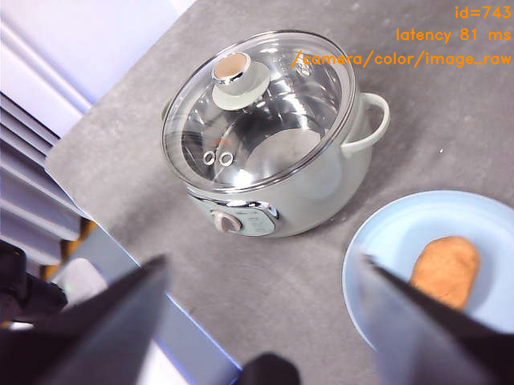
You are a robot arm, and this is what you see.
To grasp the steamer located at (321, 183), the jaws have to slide right.
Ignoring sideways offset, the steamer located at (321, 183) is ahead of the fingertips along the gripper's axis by 249mm.
